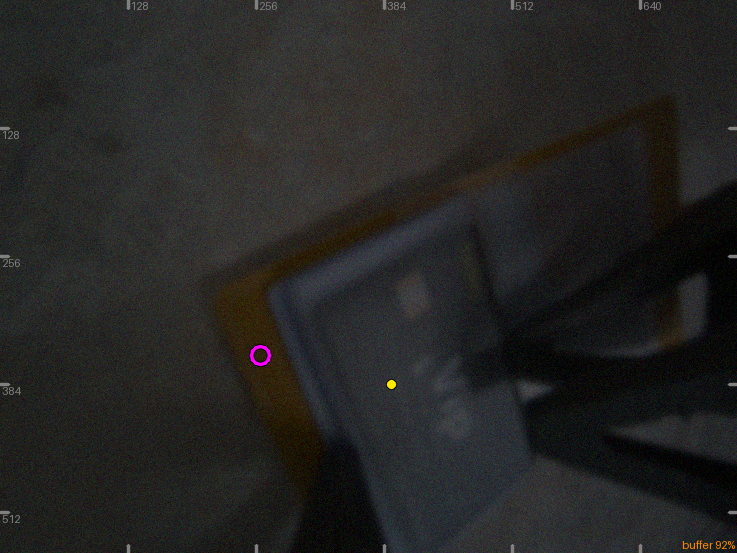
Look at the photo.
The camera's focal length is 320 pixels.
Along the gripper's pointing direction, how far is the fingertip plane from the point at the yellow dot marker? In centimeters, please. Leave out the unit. 0.6
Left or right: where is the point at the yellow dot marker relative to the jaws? right
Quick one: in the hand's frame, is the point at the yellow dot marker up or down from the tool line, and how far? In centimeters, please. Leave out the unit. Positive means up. +2.4
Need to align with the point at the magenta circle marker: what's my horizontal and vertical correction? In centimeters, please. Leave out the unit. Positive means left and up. +1.9, +3.4
